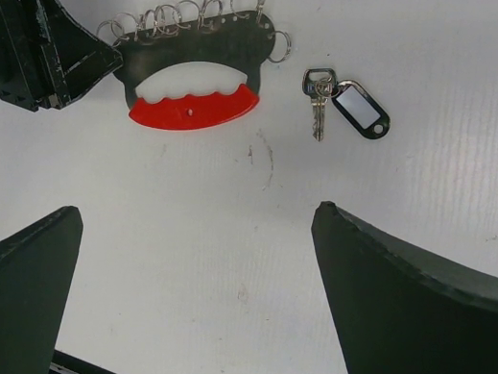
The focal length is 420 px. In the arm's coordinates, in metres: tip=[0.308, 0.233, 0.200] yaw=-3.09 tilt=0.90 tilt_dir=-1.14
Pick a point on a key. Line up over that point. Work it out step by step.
Key: at (321, 78)
Going straight down, the gripper lands at: (300, 169)
Gap right in the picture ≈ 0.015 m
Gap up in the picture ≈ 0.067 m
Picture right, in the arm's axes = (cos(yaw), sin(yaw)) = (cos(-3.09), sin(-3.09)) = (-0.999, -0.052)
Picture up, in the arm's axes = (-sin(yaw), cos(yaw)) = (0.052, -0.999)
Move = gap right · picture right + gap up · picture up = 0.015 · (-0.999, -0.052) + 0.067 · (0.052, -0.999) = (-0.012, -0.068) m
New position = tip + move = (0.308, 0.233) + (-0.012, -0.068) = (0.296, 0.165) m
Distance to move = √((-0.012)² + (-0.068)²) = 0.069 m
Already lined up (within 0.02 m)? 0.069 ≥ 0.02, so no
